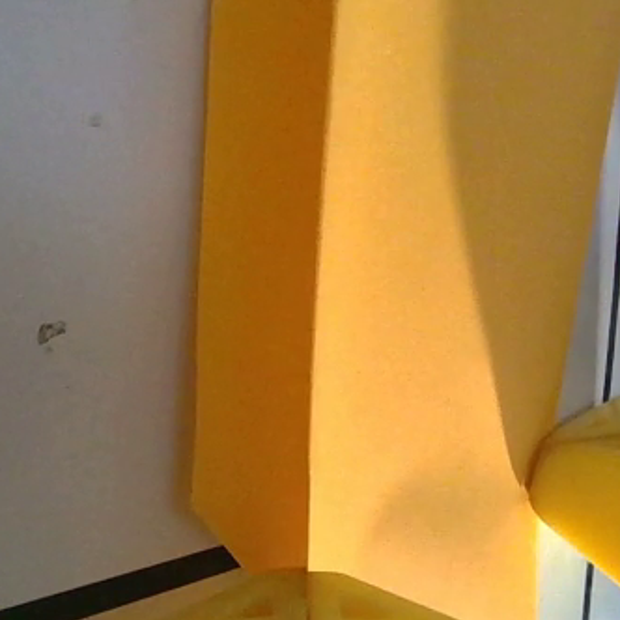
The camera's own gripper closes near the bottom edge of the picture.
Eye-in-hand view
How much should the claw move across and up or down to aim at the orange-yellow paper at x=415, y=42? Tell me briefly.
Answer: Just 17 millimeters right and 63 millimeters up.
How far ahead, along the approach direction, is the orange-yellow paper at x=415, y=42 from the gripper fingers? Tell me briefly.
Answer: Estimated 49 millimeters.
